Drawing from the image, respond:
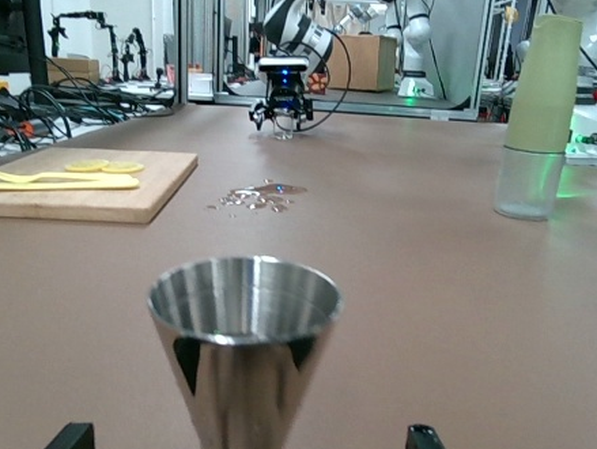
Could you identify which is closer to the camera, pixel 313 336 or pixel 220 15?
pixel 313 336

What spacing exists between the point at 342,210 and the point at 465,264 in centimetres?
19.4

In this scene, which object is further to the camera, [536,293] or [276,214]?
[276,214]

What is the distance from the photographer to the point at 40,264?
42.5 centimetres

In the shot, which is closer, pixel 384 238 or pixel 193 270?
pixel 193 270

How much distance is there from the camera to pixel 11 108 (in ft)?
3.52

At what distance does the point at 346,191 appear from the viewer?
0.74m

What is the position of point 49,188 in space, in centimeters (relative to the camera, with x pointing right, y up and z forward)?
(-27.8, 4.0, 58.2)

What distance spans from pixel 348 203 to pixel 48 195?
1.154 feet

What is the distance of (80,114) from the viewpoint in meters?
1.31

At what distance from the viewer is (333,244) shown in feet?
1.70

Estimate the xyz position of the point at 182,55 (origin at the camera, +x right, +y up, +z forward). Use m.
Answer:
(-0.386, 0.564, 1.757)

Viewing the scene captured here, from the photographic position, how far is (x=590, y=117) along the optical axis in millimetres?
1069

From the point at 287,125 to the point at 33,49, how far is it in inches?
26.05

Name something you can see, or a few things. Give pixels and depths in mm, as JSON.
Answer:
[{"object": "jigger", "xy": [241, 381], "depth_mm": 114}]

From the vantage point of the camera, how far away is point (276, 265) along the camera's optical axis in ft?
0.48

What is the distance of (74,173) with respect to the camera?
62.5 cm

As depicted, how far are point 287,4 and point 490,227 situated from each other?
2.876 feet
